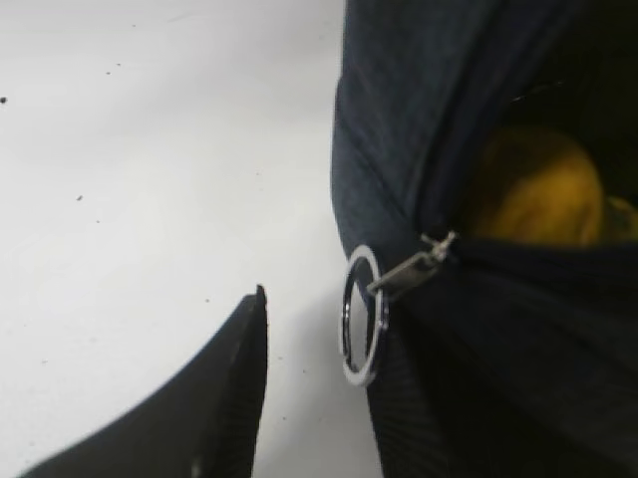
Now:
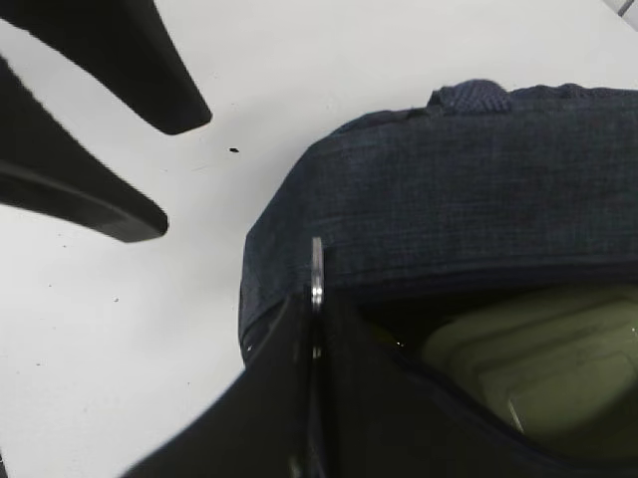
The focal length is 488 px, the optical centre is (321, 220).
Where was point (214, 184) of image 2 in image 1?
[201, 37]
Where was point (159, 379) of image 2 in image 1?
[154, 302]
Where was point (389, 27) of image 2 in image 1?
out of view
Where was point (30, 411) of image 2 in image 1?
out of view
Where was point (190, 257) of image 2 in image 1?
[179, 131]
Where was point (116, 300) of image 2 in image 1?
[74, 201]
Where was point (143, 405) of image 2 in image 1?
[132, 343]
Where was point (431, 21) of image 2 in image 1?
out of view
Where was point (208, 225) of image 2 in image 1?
[200, 88]
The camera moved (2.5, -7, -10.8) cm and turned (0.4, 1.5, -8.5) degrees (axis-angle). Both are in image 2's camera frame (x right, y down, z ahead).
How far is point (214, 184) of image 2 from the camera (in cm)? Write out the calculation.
In image 1: (201, 37)
Lens distortion: small
With the camera's turn undone = (201, 37) rotated by (-0.4, -1.5, 8.5) degrees = (216, 23)
Shift in y = 23 − 184 = -161 px
Pixels from centre = 23 − 220 = -197 px
Depth = (focal length × move down − pixels from centre × move ahead) ÷ shift = (488 × (-7) − (-197) × (-10.8)) ÷ (-161) = (-3416 − 2127.6) ÷ (-161) = -5543.6 ÷ (-161) = 34.4 cm
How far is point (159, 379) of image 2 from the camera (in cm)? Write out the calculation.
In image 1: (154, 302)
Lens distortion: small
With the camera's turn undone = (154, 302) rotated by (-0.4, -1.5, 8.5) degrees = (129, 279)
Shift in y = 279 − 379 = -100 px
Pixels from centre = 279 − 220 = 59 px
Depth = (focal length × move down − pixels from centre × move ahead) ÷ shift = (488 × (-7) − 59 × (-10.8)) ÷ (-100) = (-3416 − (-637.2)) ÷ (-100) = -2778.8 ÷ (-100) = 27.8 cm
